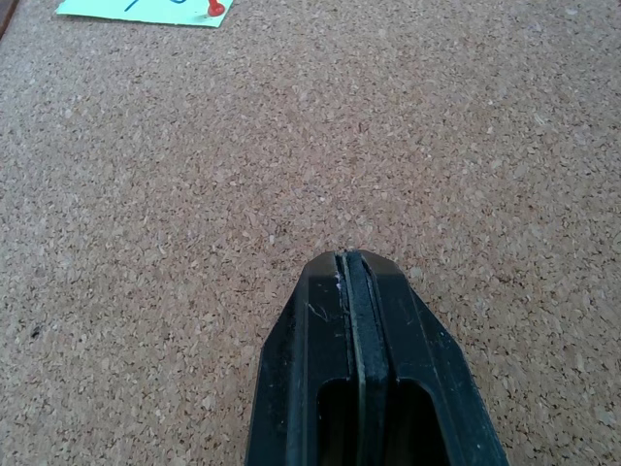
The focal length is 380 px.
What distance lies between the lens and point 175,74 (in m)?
0.15

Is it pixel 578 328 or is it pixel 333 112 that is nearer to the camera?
pixel 578 328

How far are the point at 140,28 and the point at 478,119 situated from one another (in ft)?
0.48

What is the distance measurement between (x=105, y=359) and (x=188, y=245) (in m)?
0.04

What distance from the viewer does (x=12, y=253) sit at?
0.396ft

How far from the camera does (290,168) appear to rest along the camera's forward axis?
0.410ft

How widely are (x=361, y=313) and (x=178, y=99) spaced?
0.12 m

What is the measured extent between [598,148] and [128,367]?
15.1 cm

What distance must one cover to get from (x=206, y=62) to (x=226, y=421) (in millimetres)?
131

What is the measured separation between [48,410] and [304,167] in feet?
0.32

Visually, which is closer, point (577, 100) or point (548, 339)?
point (548, 339)

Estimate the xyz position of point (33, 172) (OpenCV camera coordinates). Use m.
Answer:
(-0.099, -0.023, 0.135)

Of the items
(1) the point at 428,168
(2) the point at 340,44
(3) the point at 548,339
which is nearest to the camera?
(3) the point at 548,339

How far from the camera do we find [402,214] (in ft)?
0.37

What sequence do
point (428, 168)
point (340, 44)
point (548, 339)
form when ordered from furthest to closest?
1. point (340, 44)
2. point (428, 168)
3. point (548, 339)

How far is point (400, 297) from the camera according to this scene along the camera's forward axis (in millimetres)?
73

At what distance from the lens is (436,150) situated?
12.2cm

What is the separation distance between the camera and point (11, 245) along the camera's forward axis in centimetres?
12.2

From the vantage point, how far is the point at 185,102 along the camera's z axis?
143mm

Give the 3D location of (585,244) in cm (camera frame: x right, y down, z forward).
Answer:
(7.5, 0.2, 10.4)

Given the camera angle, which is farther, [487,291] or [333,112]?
[333,112]

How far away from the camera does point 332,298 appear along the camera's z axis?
7.2 cm

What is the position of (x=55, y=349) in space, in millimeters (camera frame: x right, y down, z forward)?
(-71, 32, 105)
